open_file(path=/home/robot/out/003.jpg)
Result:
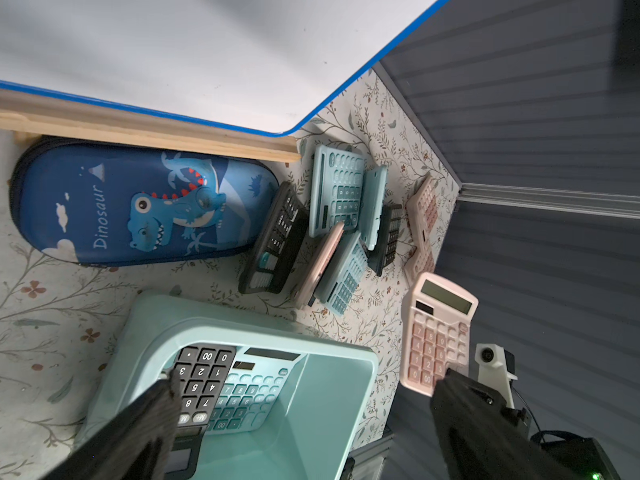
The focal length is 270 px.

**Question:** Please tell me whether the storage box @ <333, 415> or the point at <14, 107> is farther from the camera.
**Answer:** storage box @ <333, 415>

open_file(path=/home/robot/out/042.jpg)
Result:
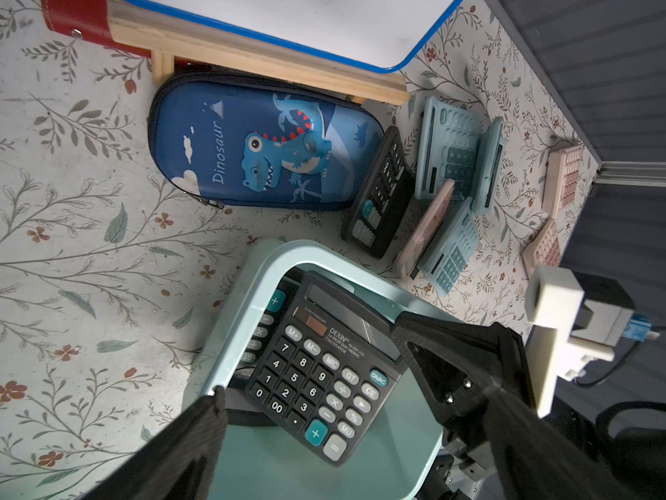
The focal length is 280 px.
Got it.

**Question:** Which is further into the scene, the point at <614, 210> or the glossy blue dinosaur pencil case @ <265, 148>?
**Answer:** point at <614, 210>

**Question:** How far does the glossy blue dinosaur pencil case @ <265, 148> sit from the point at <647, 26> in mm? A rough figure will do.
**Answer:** 532

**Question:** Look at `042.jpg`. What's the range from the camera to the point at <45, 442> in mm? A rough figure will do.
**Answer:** 284

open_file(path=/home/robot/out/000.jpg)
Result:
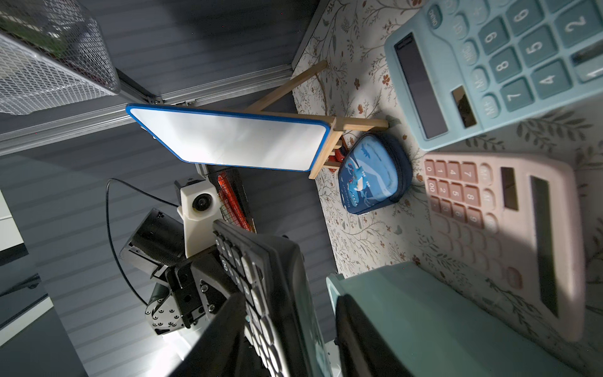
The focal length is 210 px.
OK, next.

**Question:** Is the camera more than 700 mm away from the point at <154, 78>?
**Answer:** no

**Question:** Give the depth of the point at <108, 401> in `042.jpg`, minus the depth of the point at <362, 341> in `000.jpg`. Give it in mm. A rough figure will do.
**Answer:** 233

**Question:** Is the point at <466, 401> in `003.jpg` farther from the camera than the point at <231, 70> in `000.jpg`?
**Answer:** no

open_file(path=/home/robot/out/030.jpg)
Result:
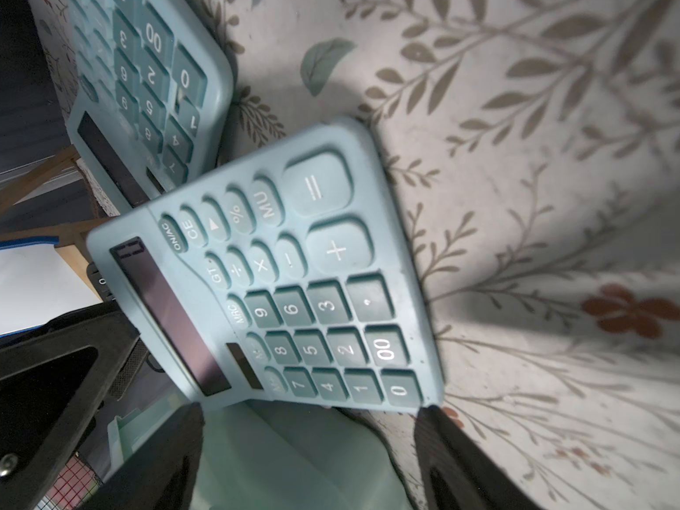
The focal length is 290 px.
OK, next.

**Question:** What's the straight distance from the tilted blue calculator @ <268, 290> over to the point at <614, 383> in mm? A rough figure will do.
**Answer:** 111

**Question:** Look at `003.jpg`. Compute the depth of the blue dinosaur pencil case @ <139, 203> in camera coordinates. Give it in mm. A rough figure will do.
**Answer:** 223

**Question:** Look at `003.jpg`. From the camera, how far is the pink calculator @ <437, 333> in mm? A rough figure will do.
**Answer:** 374

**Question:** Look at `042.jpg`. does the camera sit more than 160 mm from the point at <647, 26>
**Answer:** yes

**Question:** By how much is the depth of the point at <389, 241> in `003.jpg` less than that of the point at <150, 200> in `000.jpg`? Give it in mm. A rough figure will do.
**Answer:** 162

